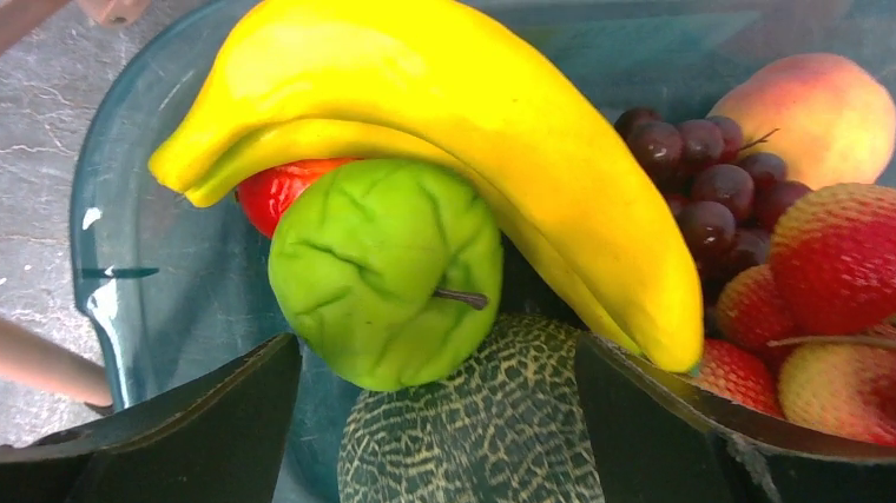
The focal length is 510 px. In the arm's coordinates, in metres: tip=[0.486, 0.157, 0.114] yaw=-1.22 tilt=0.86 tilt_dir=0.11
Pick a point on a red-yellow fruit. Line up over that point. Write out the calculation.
Red-yellow fruit: pixel (855, 259)
Where the gripper would land: (438, 343)
Gap right in the image ≈ 0.093 m
Gap up in the image ≈ 0.025 m
Image right, in the arm's axes = (cos(yaw), sin(yaw)) = (cos(-1.22), sin(-1.22)) = (0.344, -0.939)
Image up, in the arm's axes = (-sin(yaw), cos(yaw)) = (0.939, 0.344)
Move = gap right × image right + gap up × image up = 0.093 × (0.344, -0.939) + 0.025 × (0.939, 0.344) = (0.055, -0.079) m
Goal = tip + move = (0.486, 0.157) + (0.055, -0.079) = (0.541, 0.078) m
Distance to move = √(0.055² + (-0.079)²) = 0.096 m
Lined up before the move (within 0.02 m)? 0.096 ≥ 0.02, so no
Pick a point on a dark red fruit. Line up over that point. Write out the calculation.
Dark red fruit: pixel (724, 183)
Where the gripper would land: (438, 343)
Gap right in the image ≈ 0.107 m
Gap up in the image ≈ 0.051 m
Image right, in the arm's axes = (cos(yaw), sin(yaw)) = (cos(-1.22), sin(-1.22)) = (0.344, -0.939)
Image up, in the arm's axes = (-sin(yaw), cos(yaw)) = (0.939, 0.344)
Move = gap right × image right + gap up × image up = 0.107 × (0.344, -0.939) + 0.051 × (0.939, 0.344) = (0.085, -0.083) m
Goal = tip + move = (0.486, 0.157) + (0.085, -0.083) = (0.571, 0.074) m
Distance to move = √(0.085² + (-0.083)²) = 0.119 m
Lined up before the move (within 0.02 m)? 0.119 ≥ 0.02, so no
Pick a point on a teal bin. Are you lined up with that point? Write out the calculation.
Teal bin: pixel (182, 312)
Where the gripper would land: (438, 343)
Gap right in the image ≈ -0.089 m
Gap up in the image ≈ 0.001 m
Image right, in the arm's axes = (cos(yaw), sin(yaw)) = (cos(-1.22), sin(-1.22)) = (0.344, -0.939)
Image up, in the arm's axes = (-sin(yaw), cos(yaw)) = (0.939, 0.344)
Move = gap right × image right + gap up × image up = -0.089 × (0.344, -0.939) + 0.001 × (0.939, 0.344) = (-0.030, 0.084) m
Goal = tip + move = (0.486, 0.157) + (-0.030, 0.084) = (0.456, 0.241) m
Distance to move = √((-0.030)² + 0.084²) = 0.089 m
Lined up (within 0.02 m)? 0.089 ≥ 0.02, so no
